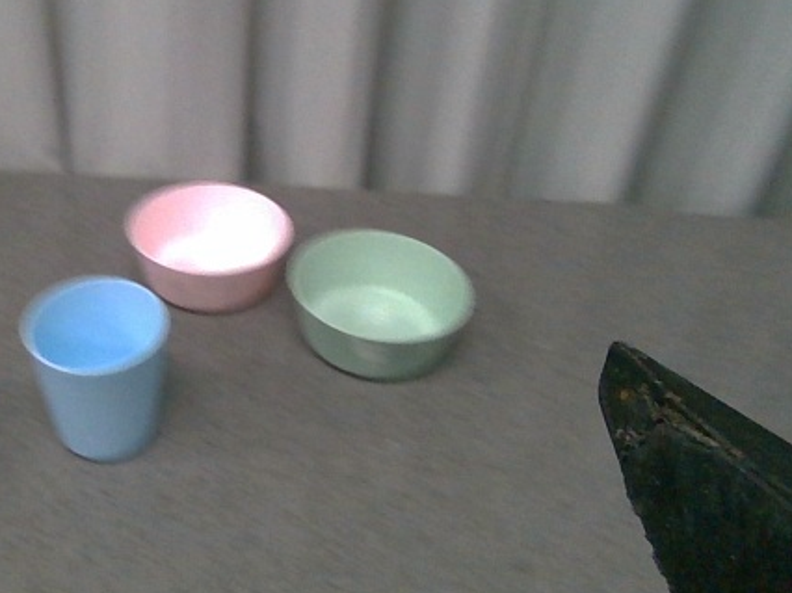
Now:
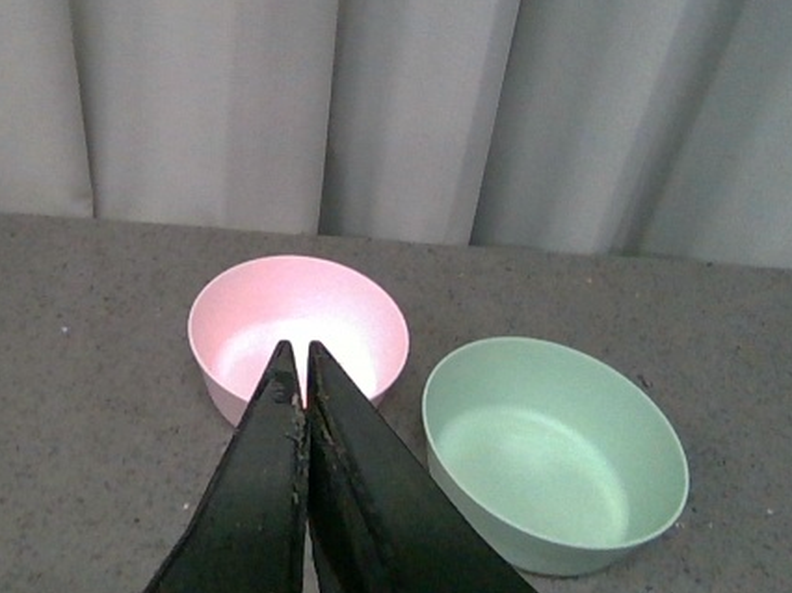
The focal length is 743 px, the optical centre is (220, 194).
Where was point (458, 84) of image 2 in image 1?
[338, 58]
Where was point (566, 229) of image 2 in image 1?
[436, 176]
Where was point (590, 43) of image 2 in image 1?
[438, 28]
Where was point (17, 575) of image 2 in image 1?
[5, 383]
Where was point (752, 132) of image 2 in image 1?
[568, 96]
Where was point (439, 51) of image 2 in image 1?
[322, 33]
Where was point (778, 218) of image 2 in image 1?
[594, 163]
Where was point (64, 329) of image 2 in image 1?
[41, 244]
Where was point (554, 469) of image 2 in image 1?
[393, 320]
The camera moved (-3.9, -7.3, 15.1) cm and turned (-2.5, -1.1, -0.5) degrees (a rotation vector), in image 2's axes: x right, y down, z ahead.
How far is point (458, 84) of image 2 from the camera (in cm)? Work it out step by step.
In image 1: (338, 58)
Lens distortion: small
Corrected for the turn = (338, 58) rotated by (2.5, 1.1, 0.5) degrees = (355, 25)
Disparity in x = 355 − 458 = -103 px
Pixels from centre = 355 − 220 = 135 px
Depth = (focal length × move right − pixels from centre × move ahead) ÷ disparity = (743 × (-3.9) − 135 × 15.1) ÷ (-103) = (-2897.7 − 2038.5) ÷ (-103) = -4936.2 ÷ (-103) = 47.9 cm
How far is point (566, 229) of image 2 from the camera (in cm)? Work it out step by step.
In image 1: (436, 176)
Lens distortion: small
Corrected for the turn = (436, 176) rotated by (2.5, 1.1, 0.5) degrees = (452, 145)
Disparity in x = 452 − 566 = -114 px
Pixels from centre = 452 − 220 = 232 px
Depth = (focal length × move right − pixels from centre × move ahead) ÷ disparity = (743 × (-3.9) − 232 × 15.1) ÷ (-114) = (-2897.7 − 3503.2) ÷ (-114) = -6400.9 ÷ (-114) = 56.1 cm
